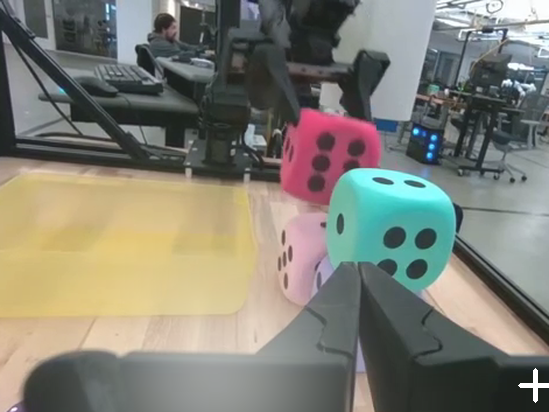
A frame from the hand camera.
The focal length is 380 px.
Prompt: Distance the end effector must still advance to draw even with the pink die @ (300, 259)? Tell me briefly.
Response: Estimated 228 millimetres.

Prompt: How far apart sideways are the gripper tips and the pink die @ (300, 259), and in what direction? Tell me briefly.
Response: Roughly 32 millimetres left.

